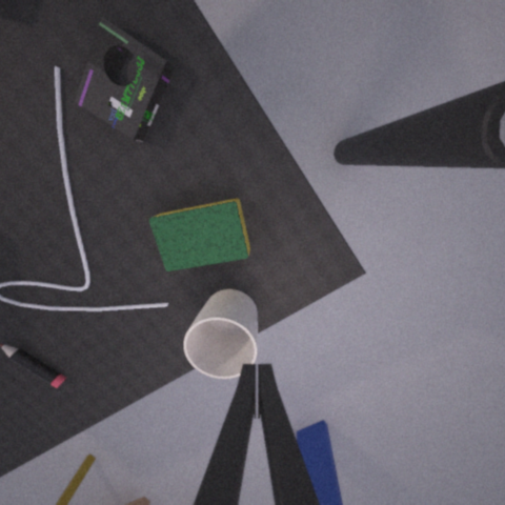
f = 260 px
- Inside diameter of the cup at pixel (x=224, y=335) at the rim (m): 0.080
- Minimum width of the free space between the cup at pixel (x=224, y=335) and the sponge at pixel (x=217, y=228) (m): 0.048
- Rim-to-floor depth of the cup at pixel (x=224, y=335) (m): 0.075
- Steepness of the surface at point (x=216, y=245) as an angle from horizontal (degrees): 0
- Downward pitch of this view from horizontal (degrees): 70
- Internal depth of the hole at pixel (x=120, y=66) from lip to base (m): 0.013
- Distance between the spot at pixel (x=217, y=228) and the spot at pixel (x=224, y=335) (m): 0.167
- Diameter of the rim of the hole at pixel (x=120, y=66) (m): 0.035
